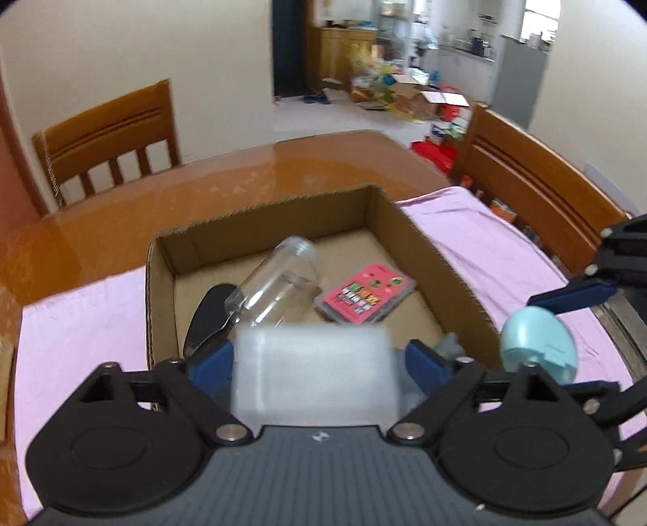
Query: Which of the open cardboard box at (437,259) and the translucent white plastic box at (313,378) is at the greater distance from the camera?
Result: the open cardboard box
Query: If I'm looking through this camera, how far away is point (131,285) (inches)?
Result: 12 in
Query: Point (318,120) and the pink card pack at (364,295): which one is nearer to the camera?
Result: the pink card pack at (364,295)
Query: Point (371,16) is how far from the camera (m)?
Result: 2.80 m
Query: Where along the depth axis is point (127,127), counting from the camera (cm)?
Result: 55 cm
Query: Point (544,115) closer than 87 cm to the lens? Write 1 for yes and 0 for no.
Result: 0
